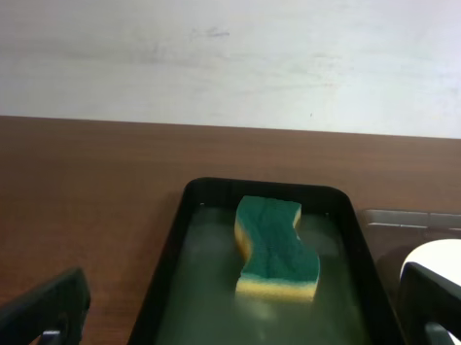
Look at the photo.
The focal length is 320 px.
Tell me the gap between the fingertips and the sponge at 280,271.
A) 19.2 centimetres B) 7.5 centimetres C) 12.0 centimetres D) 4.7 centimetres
A
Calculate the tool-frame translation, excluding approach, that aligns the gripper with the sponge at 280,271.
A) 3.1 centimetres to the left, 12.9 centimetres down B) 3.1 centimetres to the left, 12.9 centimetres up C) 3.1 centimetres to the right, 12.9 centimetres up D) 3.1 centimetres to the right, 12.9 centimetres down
D
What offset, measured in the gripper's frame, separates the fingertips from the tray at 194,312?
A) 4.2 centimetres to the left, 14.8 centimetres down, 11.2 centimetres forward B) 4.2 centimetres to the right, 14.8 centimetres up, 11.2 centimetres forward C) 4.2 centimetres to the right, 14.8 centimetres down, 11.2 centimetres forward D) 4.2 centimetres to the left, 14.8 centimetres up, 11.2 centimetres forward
A
